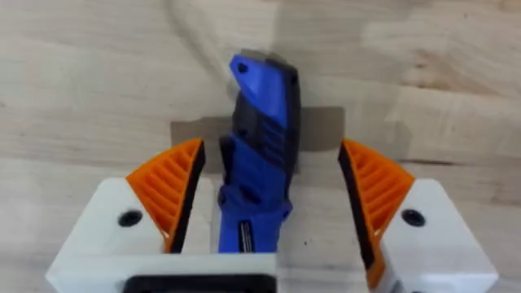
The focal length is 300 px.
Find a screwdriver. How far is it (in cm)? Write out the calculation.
Position in the image: (260, 163)
Endpoints: (221, 152), (296, 160)
Apparent size = √((296 − 221)² + (160 − 152)²) = 75 px
Real size ≈ 5.4 cm
Depth = focal length × real size / apparent size = 300 × 5.4 / 75 = 21.6 cm
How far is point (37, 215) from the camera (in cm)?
25.5
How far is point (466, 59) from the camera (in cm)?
22.5
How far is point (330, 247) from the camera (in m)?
0.28
